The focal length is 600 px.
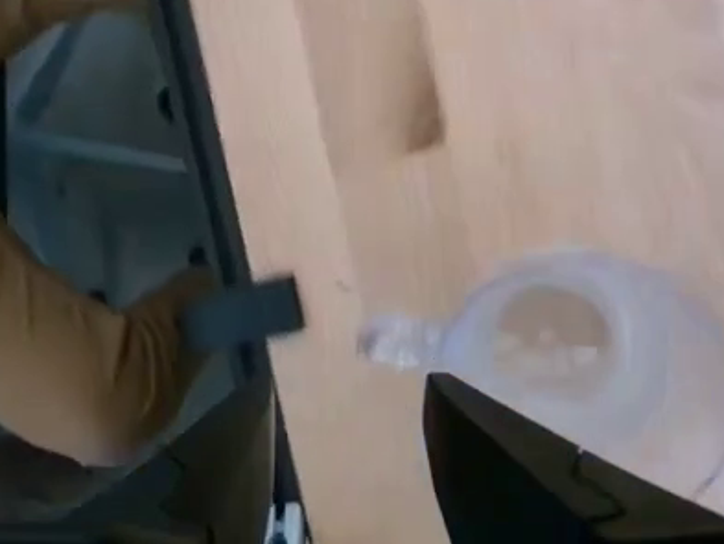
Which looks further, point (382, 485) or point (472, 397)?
point (382, 485)

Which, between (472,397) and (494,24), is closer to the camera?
(472,397)

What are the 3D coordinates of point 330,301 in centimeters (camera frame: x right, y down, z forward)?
(-1.4, 1.3, 25.3)

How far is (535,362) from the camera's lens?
238 mm

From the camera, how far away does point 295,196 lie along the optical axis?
0.824 feet

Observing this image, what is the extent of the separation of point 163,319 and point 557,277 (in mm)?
456

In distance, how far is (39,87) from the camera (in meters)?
1.07

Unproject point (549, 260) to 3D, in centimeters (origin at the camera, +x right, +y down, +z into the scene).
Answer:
(6.9, -0.4, 23.3)

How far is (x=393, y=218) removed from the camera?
0.24 metres

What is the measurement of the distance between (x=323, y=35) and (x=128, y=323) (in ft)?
1.39

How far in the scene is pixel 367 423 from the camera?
0.839 feet

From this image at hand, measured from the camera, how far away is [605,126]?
0.23 meters

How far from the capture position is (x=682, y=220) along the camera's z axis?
22.3cm

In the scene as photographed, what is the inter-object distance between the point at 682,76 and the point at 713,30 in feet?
0.05

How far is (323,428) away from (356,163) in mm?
115

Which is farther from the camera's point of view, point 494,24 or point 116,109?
point 116,109

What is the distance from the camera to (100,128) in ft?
3.48
